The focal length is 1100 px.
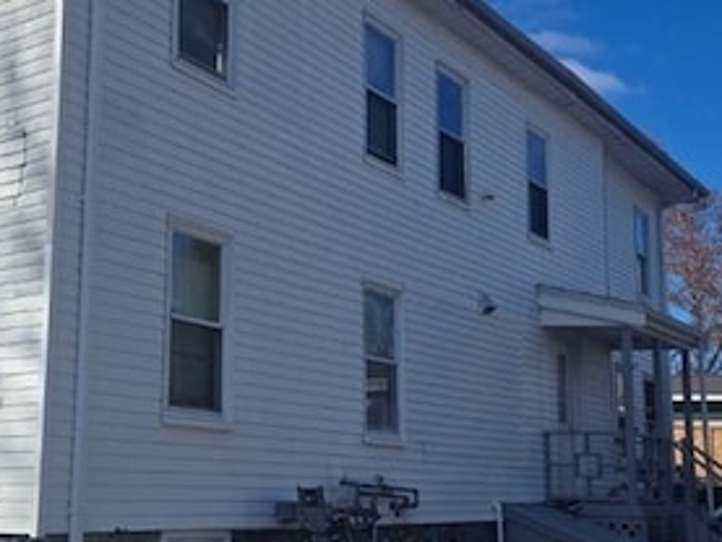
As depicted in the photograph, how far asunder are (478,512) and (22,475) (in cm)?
707

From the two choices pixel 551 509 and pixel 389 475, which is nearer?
pixel 389 475

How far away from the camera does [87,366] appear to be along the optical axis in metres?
8.20

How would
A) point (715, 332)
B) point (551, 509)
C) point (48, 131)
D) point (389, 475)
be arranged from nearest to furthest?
point (48, 131) → point (389, 475) → point (551, 509) → point (715, 332)

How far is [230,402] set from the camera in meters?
9.63

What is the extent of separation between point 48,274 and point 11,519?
1.84 m

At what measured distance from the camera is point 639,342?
709 inches

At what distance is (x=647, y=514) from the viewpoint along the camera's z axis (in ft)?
48.0

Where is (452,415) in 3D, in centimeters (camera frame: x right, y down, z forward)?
(106, 173, 1328)

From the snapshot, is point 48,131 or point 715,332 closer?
point 48,131

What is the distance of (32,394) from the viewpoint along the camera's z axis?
7.90 meters

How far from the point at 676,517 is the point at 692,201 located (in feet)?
30.3

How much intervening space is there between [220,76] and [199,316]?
7.47 feet

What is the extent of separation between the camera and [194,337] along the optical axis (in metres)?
9.49

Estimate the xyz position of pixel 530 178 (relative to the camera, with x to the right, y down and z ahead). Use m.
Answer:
(2.36, -1.29, 16.27)

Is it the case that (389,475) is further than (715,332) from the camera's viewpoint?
No

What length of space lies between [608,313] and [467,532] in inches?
154

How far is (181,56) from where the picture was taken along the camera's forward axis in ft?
32.1

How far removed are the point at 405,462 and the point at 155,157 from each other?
15.8 feet

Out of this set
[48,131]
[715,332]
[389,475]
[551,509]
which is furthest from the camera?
[715,332]

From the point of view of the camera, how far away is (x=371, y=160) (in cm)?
1242

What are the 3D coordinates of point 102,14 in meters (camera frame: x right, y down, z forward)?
(-2.08, -2.06, 8.85)

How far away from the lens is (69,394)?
8.04 metres
